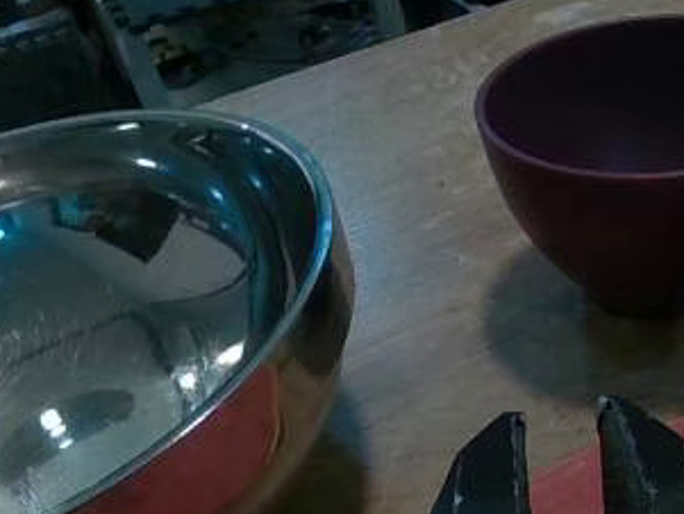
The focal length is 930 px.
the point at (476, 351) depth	275 millimeters
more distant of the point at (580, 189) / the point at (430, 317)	The point at (430, 317)
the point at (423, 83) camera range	436 millimeters
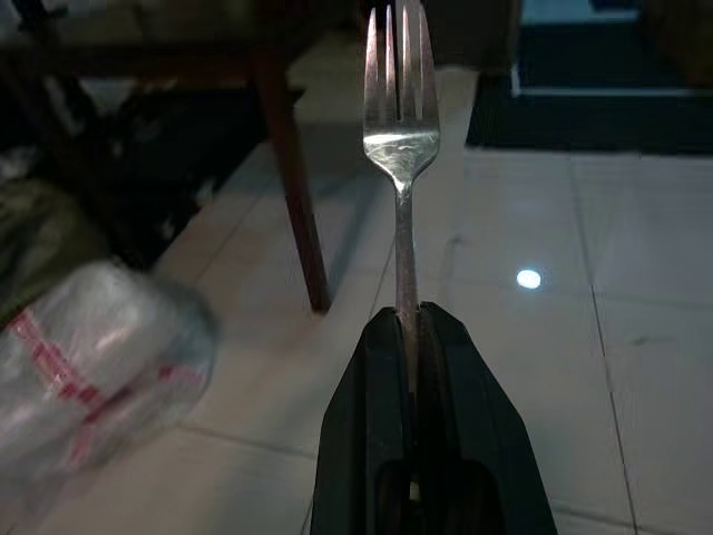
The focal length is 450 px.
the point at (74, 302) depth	883 millimeters
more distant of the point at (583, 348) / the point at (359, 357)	The point at (583, 348)
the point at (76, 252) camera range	1009 millimeters
